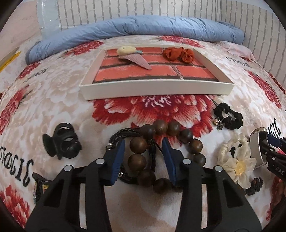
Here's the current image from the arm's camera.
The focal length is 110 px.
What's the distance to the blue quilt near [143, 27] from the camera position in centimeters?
55 centimetres
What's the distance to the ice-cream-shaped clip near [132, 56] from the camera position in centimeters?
27 centimetres
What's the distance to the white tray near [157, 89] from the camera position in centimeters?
19 centimetres
